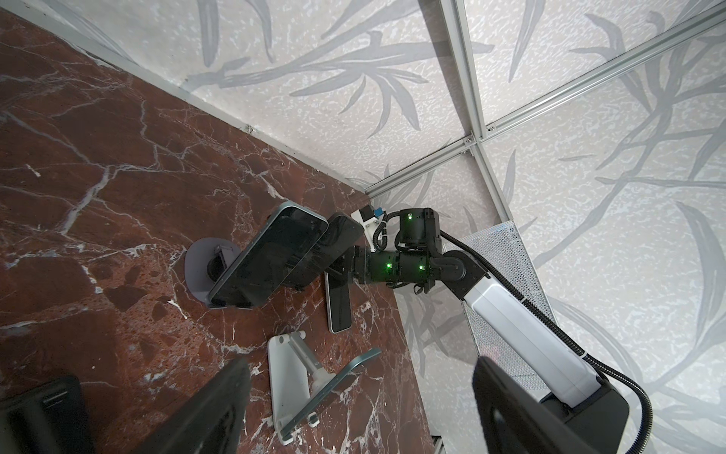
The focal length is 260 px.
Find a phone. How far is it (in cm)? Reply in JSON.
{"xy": [293, 229], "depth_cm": 27.9}
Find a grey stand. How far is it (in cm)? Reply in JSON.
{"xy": [205, 248], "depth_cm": 33.2}
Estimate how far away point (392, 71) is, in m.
0.493
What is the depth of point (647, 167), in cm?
58.1
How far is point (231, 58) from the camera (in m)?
0.389
